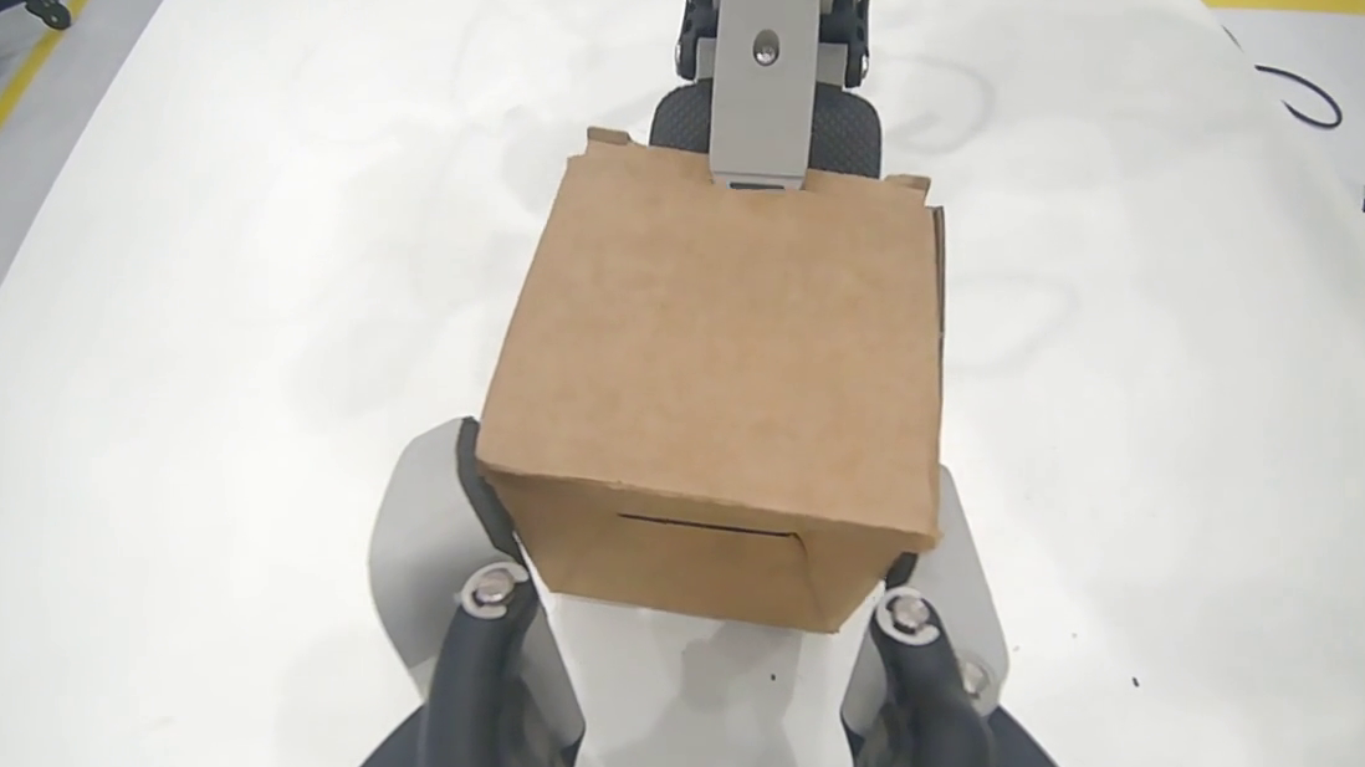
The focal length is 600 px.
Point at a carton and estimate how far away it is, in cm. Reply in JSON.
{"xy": [722, 348], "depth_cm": 10.3}
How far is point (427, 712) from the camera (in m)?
0.073
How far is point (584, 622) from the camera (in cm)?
16.9
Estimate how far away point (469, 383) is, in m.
0.203
